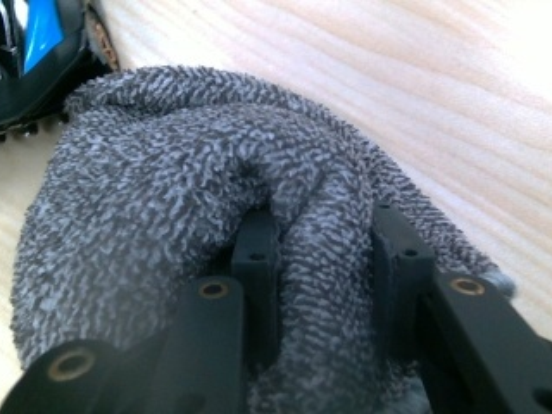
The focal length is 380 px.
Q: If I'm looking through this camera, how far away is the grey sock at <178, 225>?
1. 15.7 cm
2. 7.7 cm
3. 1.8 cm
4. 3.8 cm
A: 2
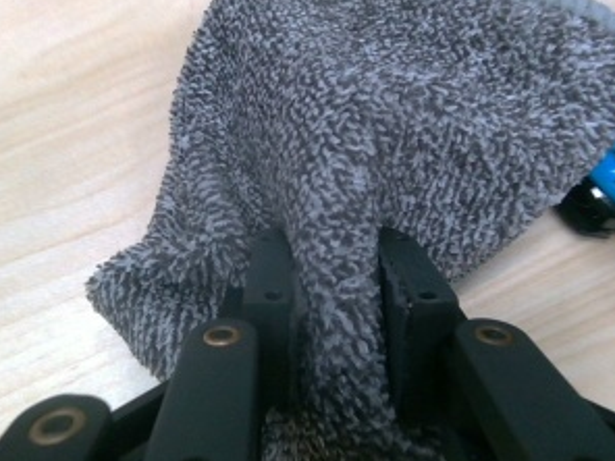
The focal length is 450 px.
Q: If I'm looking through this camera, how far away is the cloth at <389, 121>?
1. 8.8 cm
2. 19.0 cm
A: 1
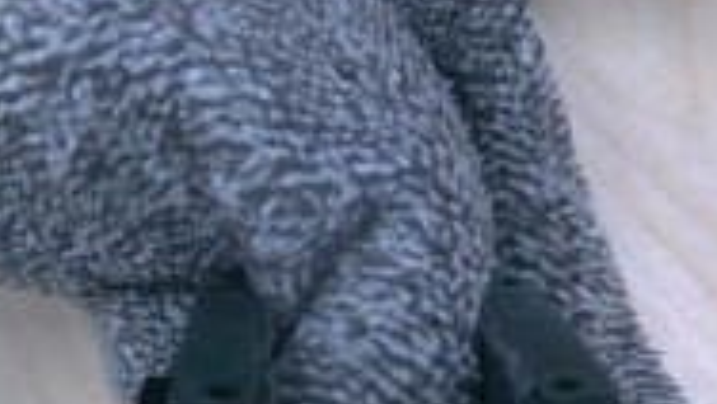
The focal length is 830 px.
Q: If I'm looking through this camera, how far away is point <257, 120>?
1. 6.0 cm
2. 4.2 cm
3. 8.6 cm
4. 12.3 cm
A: 3
